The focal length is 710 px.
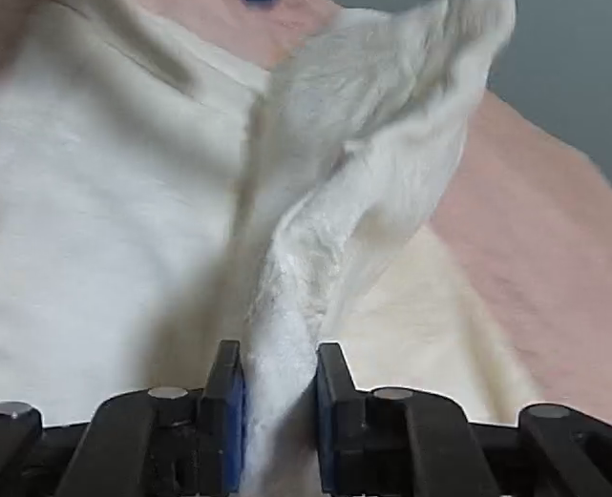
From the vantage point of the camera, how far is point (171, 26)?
0.327m

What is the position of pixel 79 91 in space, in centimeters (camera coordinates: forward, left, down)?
(25.2, 8.4, -5.8)

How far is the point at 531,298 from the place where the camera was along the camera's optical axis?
40.0cm

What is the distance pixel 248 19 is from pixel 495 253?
0.198 m

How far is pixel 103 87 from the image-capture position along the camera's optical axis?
0.858ft

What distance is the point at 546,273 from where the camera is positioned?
438mm

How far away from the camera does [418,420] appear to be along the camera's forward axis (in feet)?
0.304

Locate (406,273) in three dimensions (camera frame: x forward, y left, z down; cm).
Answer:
(29.0, -4.1, 1.0)

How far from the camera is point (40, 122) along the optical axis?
22.9 cm

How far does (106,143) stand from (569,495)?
0.208 meters

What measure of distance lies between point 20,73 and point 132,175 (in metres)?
0.060

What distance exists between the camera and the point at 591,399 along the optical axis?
14.55 inches

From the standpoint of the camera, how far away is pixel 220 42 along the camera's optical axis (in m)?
0.356

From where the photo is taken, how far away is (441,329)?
0.271 metres

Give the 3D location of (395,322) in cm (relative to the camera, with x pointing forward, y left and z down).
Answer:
(26.3, -3.3, 2.8)
